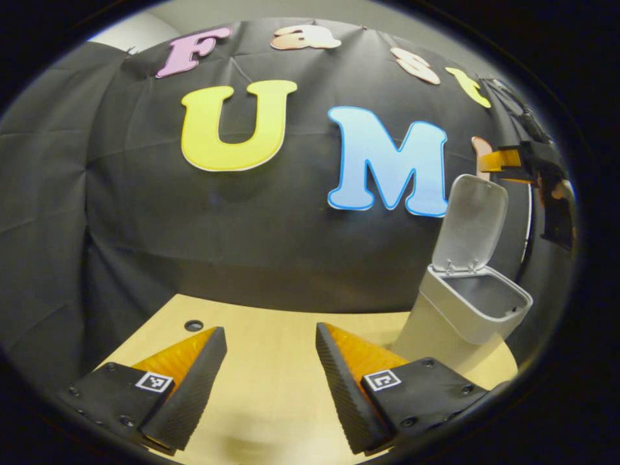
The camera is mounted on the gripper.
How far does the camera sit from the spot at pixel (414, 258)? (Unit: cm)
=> 54.9 centimeters
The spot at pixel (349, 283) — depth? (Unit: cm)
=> 59.1 centimeters
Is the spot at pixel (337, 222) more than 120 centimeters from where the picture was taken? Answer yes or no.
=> no
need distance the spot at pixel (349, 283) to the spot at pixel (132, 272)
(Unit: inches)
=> 30.6 inches
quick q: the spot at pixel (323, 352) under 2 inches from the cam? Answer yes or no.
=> no
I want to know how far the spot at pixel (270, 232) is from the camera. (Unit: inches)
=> 21.3 inches
